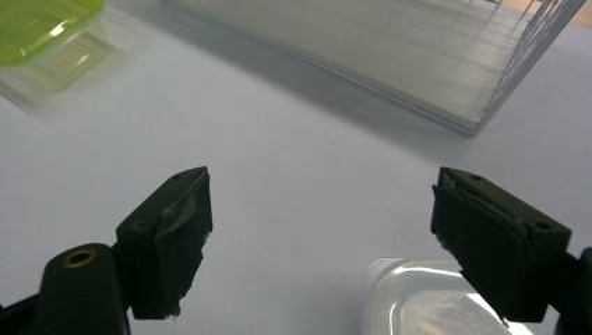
Give me the depth of the surface at (577, 70).

0.289m

Give me the depth of the surface at (522, 268).

0.064m

Give me the depth of the surface at (56, 298).

0.052m

Give me the depth of the surface at (380, 63).

0.288m

Give me the depth of the surface at (162, 141).

0.272m

Give me the depth of the surface at (168, 148).

0.268m

0.2m — is the surface at (131, 98) closer than that to the camera? (yes/no)

no

